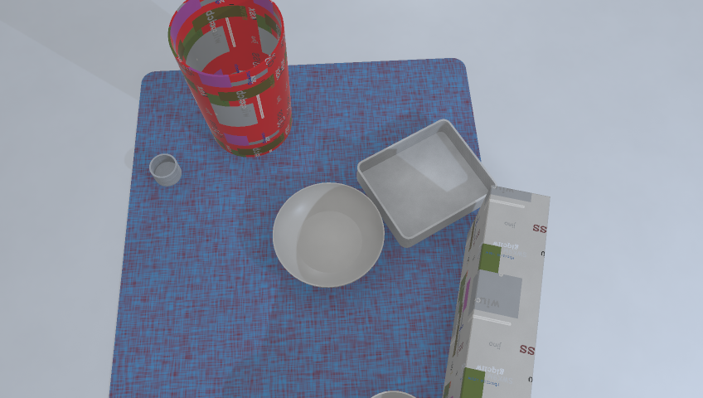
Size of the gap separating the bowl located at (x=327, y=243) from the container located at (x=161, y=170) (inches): 5
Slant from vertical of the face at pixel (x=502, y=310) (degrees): 90
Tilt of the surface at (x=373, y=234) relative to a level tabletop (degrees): 40
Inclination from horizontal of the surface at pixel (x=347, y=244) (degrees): 0
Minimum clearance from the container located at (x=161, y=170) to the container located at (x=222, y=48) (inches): 2
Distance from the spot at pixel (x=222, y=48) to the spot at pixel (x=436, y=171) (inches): 11
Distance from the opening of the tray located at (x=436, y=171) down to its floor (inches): 1
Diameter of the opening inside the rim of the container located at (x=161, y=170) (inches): 1
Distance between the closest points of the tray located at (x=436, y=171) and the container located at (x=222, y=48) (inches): 4
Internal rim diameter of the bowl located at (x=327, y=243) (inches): 5
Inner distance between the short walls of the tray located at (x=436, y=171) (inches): 5
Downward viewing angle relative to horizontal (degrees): 66
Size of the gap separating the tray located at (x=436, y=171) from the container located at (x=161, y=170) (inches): 8
